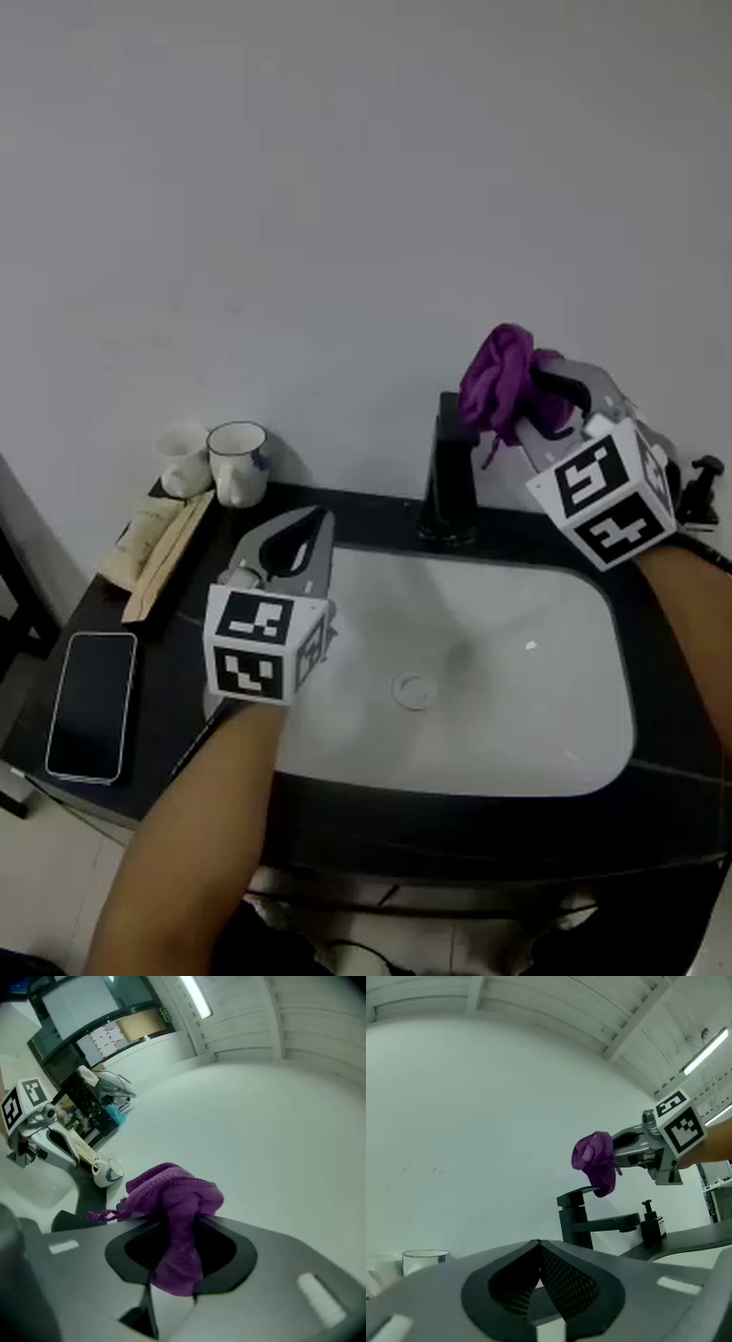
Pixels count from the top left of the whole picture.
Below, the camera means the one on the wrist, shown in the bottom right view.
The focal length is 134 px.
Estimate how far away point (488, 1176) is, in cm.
28.2
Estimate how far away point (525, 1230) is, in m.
0.269
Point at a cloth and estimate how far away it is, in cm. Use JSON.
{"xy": [595, 1161], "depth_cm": 22.1}
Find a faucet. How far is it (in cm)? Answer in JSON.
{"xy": [586, 1223], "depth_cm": 20.9}
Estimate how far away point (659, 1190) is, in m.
0.566
